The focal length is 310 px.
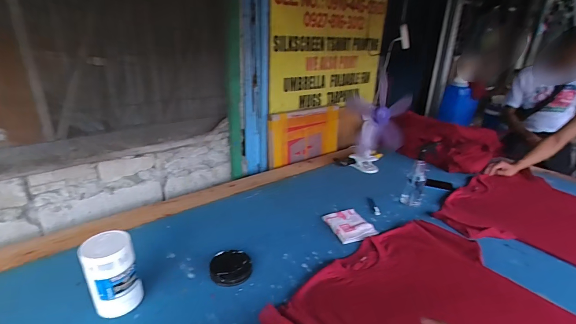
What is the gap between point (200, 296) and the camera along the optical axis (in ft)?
2.435

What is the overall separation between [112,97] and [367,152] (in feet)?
3.597

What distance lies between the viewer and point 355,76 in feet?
5.758

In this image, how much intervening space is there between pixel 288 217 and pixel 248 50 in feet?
2.418

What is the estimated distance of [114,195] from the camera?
115.6 cm

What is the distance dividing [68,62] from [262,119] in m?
0.765

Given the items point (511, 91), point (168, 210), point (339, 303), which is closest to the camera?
point (339, 303)

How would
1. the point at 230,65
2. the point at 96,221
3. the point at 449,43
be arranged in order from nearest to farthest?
the point at 96,221
the point at 230,65
the point at 449,43

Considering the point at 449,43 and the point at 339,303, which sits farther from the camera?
the point at 449,43

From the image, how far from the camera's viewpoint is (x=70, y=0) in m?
0.984

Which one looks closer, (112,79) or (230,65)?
(112,79)

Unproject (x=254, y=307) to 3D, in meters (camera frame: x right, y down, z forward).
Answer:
(-0.079, 0.339, 0.721)

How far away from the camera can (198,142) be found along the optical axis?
1.322 metres

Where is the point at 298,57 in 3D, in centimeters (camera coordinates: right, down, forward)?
(5.1, -49.5, 145.8)

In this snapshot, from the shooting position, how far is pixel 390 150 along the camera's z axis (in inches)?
56.63

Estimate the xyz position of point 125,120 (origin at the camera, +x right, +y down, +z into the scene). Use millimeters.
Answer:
(-637, -163, 1211)

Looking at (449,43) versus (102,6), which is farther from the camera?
(449,43)

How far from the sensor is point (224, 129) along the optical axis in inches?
53.48

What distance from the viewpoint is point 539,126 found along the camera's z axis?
208.1 cm

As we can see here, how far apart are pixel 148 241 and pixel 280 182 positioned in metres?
0.589

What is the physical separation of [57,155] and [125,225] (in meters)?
0.333

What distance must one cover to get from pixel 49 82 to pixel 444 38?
2611 mm

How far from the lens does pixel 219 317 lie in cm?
69.7
